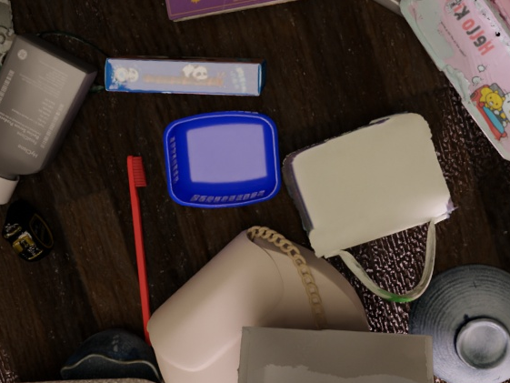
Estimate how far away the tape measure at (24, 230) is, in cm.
89.1
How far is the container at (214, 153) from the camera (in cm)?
85.6
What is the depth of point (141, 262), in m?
0.899
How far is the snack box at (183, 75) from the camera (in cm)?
83.3
